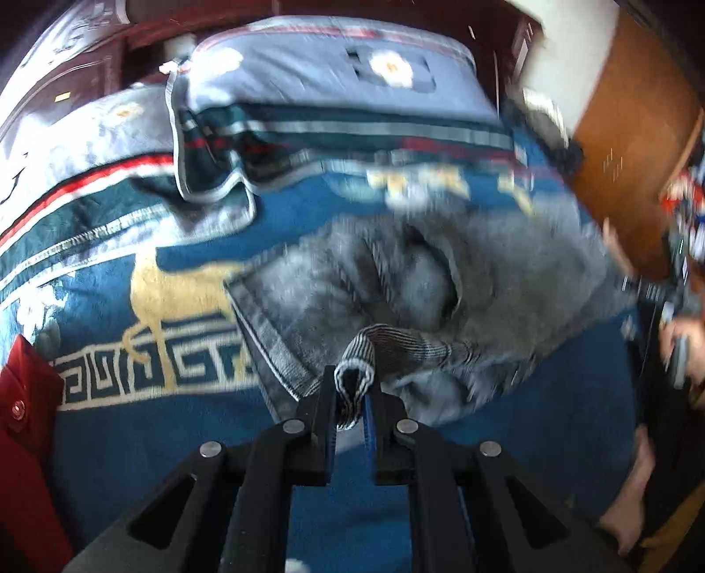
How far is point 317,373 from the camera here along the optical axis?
0.506 ft

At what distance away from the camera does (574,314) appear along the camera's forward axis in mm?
247

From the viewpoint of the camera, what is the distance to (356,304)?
7.68 inches

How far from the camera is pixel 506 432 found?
188 mm

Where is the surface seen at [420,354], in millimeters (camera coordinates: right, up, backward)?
(43, -30, -155)

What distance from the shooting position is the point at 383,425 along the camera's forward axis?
0.080 m

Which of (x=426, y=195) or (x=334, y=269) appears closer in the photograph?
(x=334, y=269)

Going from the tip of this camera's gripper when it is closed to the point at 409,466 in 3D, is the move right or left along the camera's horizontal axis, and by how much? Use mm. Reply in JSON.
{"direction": "right", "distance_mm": 18}

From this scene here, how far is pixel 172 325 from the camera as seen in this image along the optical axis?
203mm

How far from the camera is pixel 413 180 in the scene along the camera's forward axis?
0.362 metres

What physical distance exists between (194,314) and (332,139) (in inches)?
12.29

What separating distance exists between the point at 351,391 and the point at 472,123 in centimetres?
53.3

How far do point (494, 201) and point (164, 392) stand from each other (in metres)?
0.493

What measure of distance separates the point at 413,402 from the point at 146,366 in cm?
21.6

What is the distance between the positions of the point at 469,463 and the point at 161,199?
1.110 ft

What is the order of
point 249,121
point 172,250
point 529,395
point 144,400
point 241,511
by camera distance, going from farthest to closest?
point 249,121 > point 172,250 > point 529,395 > point 144,400 > point 241,511

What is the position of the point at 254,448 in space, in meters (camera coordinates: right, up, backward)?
(-0.026, -0.042, -0.066)

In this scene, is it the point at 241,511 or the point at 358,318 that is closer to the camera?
the point at 241,511

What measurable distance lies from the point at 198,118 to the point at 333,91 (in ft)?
0.689

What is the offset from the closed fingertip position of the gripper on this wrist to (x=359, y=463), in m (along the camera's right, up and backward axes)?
(0.008, -0.080, -0.038)

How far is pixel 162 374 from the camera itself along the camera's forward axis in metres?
0.177

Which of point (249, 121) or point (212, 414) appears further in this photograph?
point (249, 121)

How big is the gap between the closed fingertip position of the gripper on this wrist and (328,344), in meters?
0.039

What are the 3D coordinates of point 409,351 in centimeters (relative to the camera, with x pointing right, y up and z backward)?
(3.5, -2.8, -15.1)

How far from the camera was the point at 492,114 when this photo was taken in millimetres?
403

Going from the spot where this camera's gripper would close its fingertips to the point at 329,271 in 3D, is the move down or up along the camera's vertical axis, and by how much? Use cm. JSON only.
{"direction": "up", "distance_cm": 5.7}

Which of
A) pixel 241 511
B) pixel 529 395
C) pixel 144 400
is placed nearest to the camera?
pixel 241 511
